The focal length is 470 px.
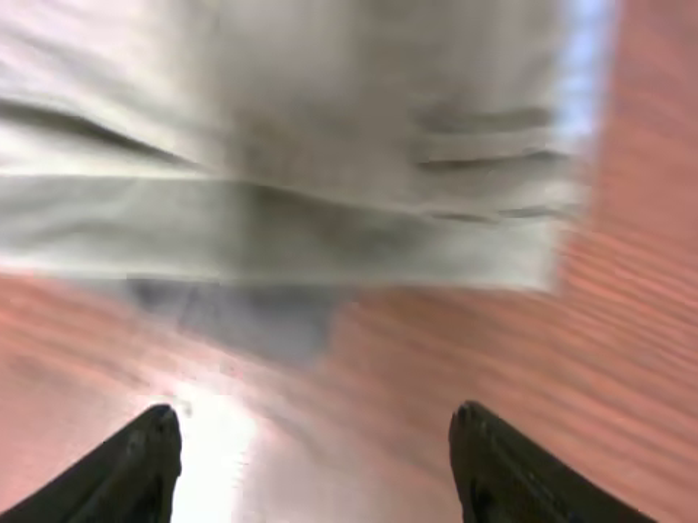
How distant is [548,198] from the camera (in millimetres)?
216

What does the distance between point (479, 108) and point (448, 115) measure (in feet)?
0.039

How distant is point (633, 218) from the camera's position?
22.3cm

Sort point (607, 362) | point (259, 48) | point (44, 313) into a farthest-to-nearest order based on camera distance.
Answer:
point (607, 362) > point (44, 313) > point (259, 48)

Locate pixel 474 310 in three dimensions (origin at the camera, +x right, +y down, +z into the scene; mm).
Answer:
(56, 22, 215)

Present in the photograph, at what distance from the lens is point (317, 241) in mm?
193

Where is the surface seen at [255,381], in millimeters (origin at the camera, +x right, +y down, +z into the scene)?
(-41, 52, 204)

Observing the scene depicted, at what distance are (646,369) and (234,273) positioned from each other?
194mm

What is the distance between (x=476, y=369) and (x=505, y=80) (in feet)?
0.400

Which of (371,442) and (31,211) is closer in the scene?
(31,211)

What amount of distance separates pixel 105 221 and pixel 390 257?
4.65 inches

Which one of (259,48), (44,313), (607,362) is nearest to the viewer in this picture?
(259,48)

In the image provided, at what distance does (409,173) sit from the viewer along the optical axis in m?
0.188

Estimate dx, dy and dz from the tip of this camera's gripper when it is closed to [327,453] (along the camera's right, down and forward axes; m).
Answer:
(-0.002, 0.052, 0.115)

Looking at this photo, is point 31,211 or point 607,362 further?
point 607,362

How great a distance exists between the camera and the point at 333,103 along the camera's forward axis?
6.89 inches

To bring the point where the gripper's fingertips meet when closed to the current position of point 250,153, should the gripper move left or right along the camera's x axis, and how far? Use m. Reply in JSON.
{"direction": "left", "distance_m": 0.029}

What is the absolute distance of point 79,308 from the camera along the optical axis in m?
0.192

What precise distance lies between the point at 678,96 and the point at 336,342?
0.190 m

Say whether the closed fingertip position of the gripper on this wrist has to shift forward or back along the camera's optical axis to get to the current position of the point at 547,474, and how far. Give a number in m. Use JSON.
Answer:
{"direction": "back", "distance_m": 0.029}

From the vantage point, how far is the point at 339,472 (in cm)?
21.1

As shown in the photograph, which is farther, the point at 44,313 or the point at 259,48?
the point at 44,313

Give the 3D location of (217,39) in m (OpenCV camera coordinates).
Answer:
(-0.048, -0.080, 0.167)

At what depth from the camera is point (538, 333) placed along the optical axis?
0.220 metres

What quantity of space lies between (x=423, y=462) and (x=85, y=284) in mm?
169

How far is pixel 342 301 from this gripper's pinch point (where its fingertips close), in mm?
113

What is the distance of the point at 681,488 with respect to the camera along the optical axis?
0.768 feet
